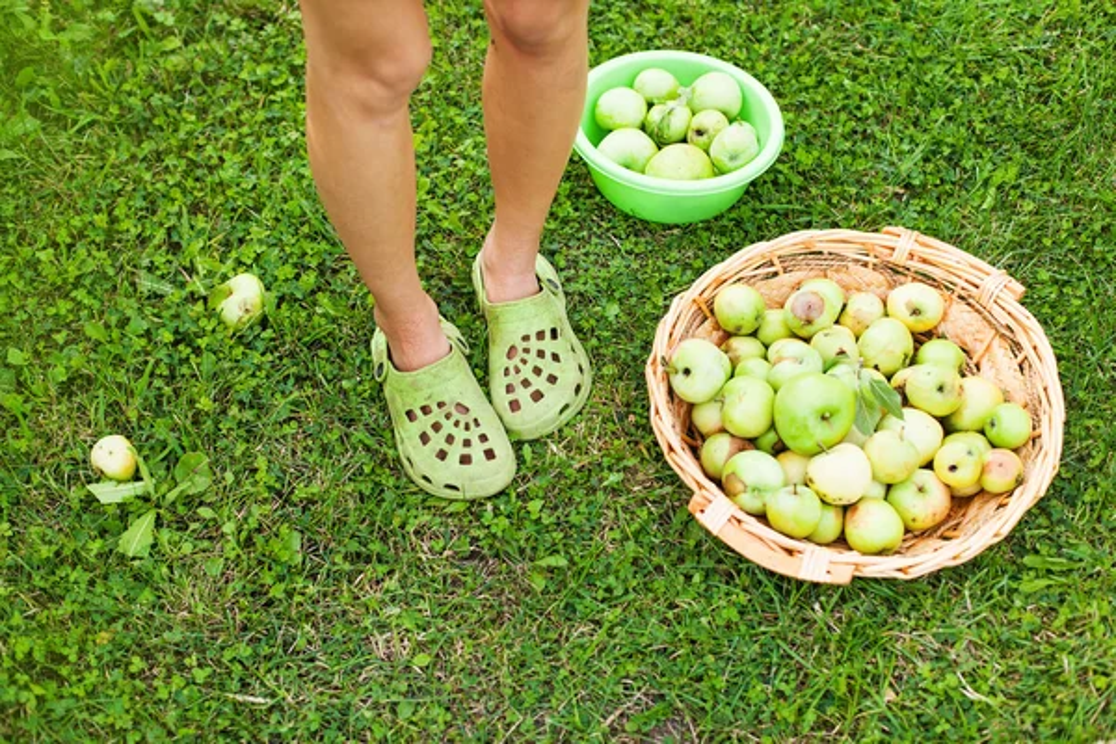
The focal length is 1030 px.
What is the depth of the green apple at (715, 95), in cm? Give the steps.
Edge pixels: (689, 95), (742, 95)
Physical size ~ 16.6 cm
Apparent size = 742 - 689 = 53 px
Distance from the camera = focal length * physical size / apparent size = 1030 * 16.6 / 53 = 322.6 cm
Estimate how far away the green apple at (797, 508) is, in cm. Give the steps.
Edge pixels: (765, 512), (822, 512)
Physical size ~ 13.5 cm
Apparent size = 822 - 765 = 57 px
Distance from the camera = focal length * physical size / apparent size = 1030 * 13.5 / 57 = 243.9 cm
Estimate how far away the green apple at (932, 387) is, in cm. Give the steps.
Edge pixels: (903, 391), (962, 391)
Physical size ~ 14.9 cm
Apparent size = 962 - 903 = 59 px
Distance from the camera = focal length * physical size / apparent size = 1030 * 14.9 / 59 = 260.1 cm
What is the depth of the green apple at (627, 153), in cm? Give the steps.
Edge pixels: (607, 134), (649, 161)
Physical size ~ 15.4 cm
Apparent size = sqrt((649 - 607)**2 + (161 - 134)**2) = 50 px
Distance from the camera = focal length * physical size / apparent size = 1030 * 15.4 / 50 = 317.2 cm
